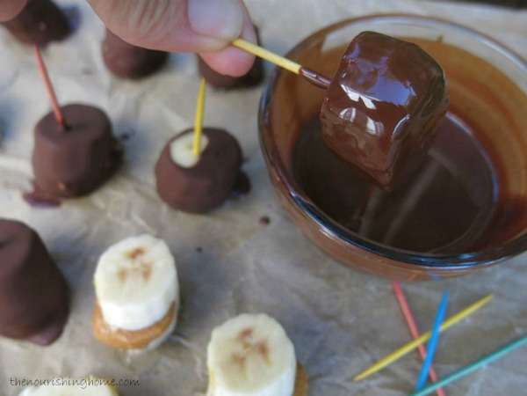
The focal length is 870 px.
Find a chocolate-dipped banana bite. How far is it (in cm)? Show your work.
Location: (383, 107)
Edge pixels: (376, 181), (392, 37)
Apparent size = √((392 − 376)² + (181 − 37)²) = 145 px
Real size ≈ 4.8 cm
Depth = focal length × real size ÷ apparent size = 870 × 4.8 ÷ 145 = 28.8 cm
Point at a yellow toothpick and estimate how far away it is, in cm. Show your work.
Location: (422, 340)
Edge pixels: (355, 380), (492, 296)
Apparent size = √((492 − 355)² + (380 − 296)²) = 161 px
Real size ≈ 6.3 cm
Depth = focal length × real size ÷ apparent size = 870 × 6.3 ÷ 161 = 34.0 cm
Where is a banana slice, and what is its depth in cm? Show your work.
Location: (136, 282)
Edge pixels: (123, 329), (149, 235)
Apparent size = √((149 − 123)² + (329 − 235)²) = 98 px
Real size ≈ 3.7 cm
Depth = focal length × real size ÷ apparent size = 870 × 3.7 ÷ 98 = 32.8 cm
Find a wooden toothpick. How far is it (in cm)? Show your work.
Location: (283, 62)
Edge pixels: (234, 40), (328, 84)
Apparent size = √((328 − 234)² + (84 − 40)²) = 104 px
Real size ≈ 3.5 cm
Depth = focal length × real size ÷ apparent size = 870 × 3.5 ÷ 104 = 29.3 cm
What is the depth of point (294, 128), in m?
0.350
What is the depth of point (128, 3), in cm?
28.1
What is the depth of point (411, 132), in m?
0.290
